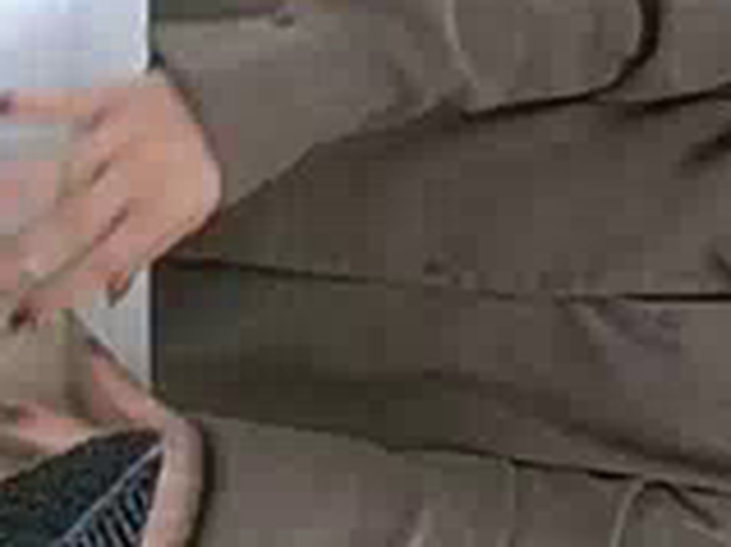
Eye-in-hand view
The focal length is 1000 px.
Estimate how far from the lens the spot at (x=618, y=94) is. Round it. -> The depth is 25 in.
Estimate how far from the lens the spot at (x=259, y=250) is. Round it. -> The depth is 28 in.
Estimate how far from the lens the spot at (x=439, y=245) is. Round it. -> The depth is 26 in.
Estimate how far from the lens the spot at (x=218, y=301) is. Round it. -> The depth is 29 in.
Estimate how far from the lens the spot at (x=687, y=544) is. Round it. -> The depth is 26 in.
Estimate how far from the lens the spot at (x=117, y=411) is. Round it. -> The depth is 23 in.
